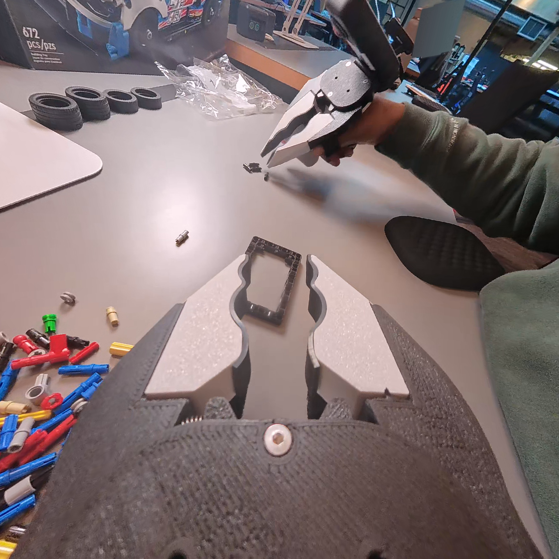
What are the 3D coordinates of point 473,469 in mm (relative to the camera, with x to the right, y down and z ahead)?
(41, 40, 49)

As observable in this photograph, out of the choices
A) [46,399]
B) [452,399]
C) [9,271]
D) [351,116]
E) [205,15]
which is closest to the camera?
[452,399]

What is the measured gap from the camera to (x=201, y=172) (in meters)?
0.308

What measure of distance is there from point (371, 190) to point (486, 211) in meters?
0.173

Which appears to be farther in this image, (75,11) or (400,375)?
(75,11)

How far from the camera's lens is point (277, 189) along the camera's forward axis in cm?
33.5

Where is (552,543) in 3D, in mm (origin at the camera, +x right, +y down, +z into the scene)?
(178, 172, 153)

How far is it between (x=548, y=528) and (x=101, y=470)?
0.894 feet

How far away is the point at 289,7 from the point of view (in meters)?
2.952

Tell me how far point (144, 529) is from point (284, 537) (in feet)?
0.076

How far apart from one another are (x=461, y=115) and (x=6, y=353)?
1516 millimetres

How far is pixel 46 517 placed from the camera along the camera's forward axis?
0.043m

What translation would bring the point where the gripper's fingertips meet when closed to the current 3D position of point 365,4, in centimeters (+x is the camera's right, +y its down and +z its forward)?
(7.9, -23.8, 6.3)

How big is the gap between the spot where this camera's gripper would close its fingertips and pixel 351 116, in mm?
245

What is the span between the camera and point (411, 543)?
38 millimetres

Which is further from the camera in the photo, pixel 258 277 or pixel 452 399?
pixel 258 277

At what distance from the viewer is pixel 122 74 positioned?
0.424 meters

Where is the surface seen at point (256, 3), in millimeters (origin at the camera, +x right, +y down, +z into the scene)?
(-224, -2743, 2330)

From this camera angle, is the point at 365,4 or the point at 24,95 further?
the point at 24,95

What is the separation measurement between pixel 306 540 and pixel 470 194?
0.453m

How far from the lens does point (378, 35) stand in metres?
0.240

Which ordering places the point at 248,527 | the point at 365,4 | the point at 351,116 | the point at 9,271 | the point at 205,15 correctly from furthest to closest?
the point at 205,15 → the point at 351,116 → the point at 365,4 → the point at 9,271 → the point at 248,527

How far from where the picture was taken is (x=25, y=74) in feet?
1.083

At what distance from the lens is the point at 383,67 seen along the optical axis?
0.269m

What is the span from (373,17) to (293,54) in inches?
25.91

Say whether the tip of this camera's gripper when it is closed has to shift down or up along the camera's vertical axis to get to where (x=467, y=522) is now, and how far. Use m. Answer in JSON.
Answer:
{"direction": "down", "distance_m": 0.056}

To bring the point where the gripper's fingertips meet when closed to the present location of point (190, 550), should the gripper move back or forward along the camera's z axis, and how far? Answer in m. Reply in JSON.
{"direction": "back", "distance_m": 0.116}
